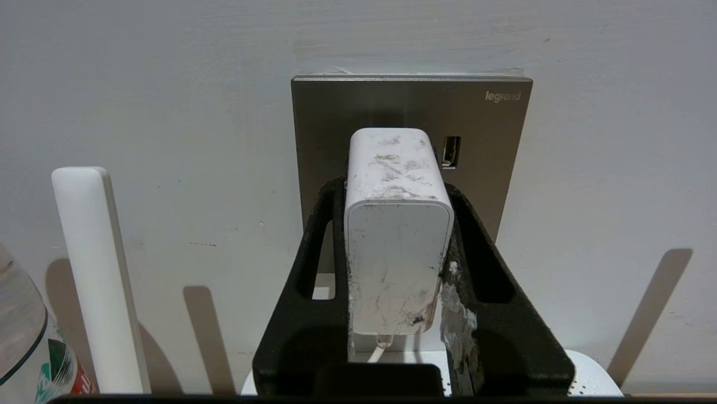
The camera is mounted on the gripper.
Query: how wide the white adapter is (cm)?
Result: About 2.9 cm.
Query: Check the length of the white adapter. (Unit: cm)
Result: About 7.0 cm.
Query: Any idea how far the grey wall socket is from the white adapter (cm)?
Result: About 5.7 cm.
